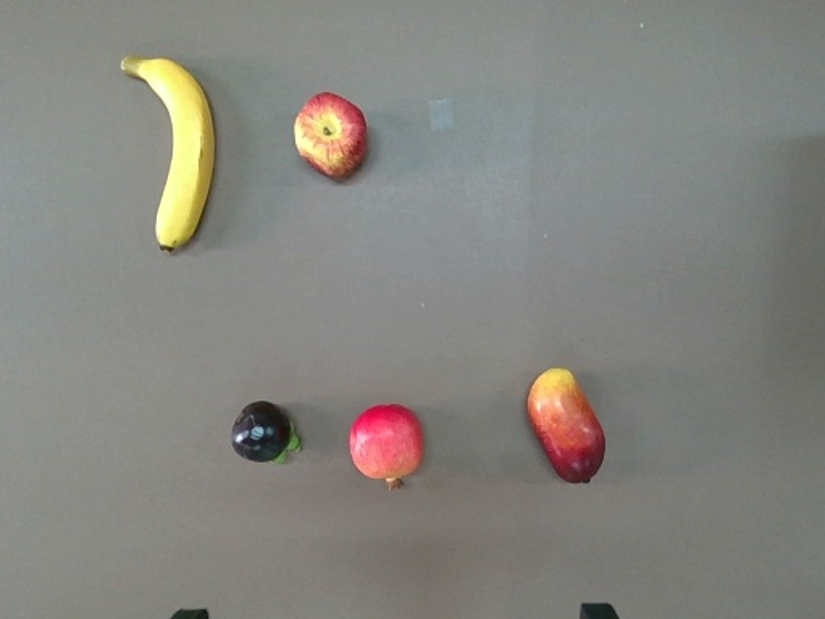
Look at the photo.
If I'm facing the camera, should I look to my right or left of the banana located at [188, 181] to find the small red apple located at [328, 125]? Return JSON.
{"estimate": "left"}
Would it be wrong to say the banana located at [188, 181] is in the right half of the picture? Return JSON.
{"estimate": "yes"}
